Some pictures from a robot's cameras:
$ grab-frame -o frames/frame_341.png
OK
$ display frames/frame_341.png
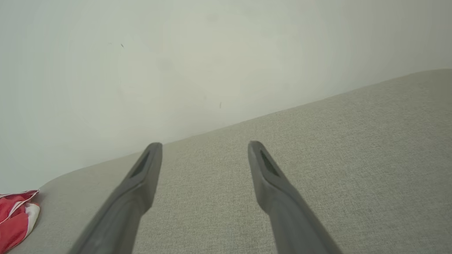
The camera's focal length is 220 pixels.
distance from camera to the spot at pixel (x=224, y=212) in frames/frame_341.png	252 millimetres
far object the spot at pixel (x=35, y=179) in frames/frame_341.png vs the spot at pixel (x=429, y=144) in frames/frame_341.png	the spot at pixel (x=35, y=179) in frames/frame_341.png
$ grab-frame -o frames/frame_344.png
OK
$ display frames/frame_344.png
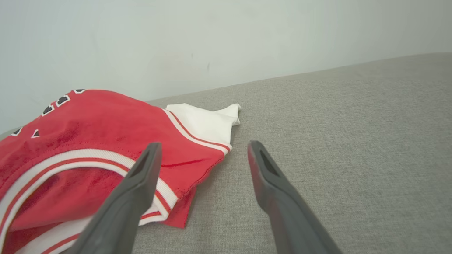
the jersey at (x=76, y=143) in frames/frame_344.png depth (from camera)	171 millimetres
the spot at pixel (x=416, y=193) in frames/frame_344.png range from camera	158 millimetres
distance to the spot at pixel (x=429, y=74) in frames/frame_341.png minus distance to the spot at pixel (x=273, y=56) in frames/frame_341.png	-161 millimetres
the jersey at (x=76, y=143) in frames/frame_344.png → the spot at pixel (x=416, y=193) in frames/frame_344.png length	270 millimetres
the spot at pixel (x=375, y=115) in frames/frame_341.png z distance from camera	325 millimetres
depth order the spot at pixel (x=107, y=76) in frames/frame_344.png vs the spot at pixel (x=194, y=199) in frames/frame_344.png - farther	the spot at pixel (x=107, y=76) in frames/frame_344.png
